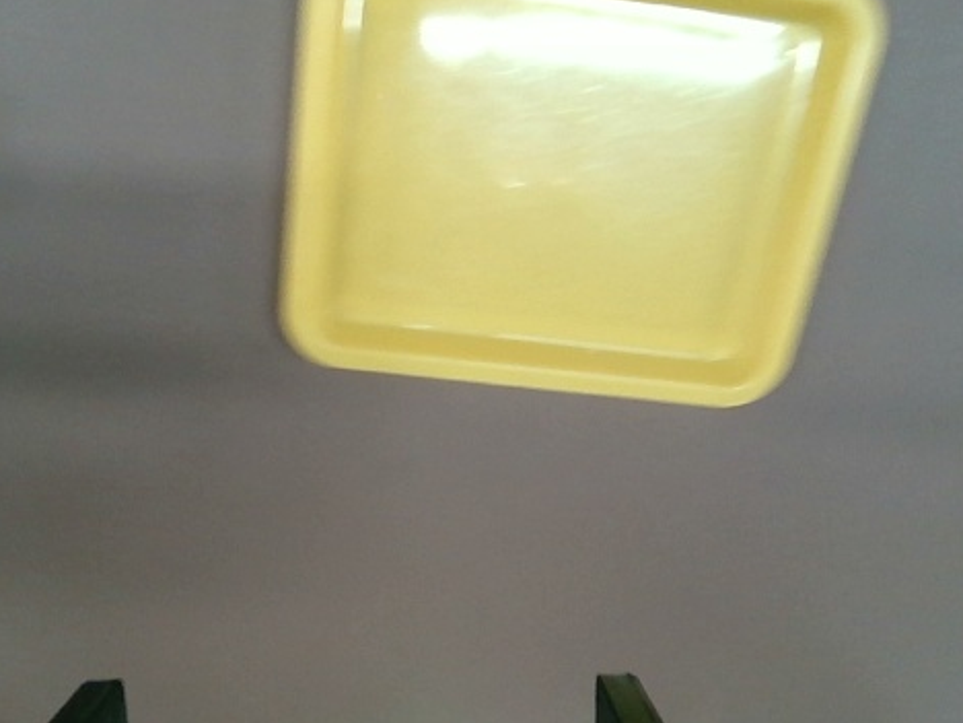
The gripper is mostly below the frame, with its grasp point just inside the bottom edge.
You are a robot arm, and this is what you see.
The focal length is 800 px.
I need to move sideways to line up with the yellow tray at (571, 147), and the move is 0.112 m to the right.
To be level with the yellow tray, the gripper must still advance 0.356 m.
The up/down offset of the yellow tray from the tool axis, in the gripper frame, is 0.177 m up.
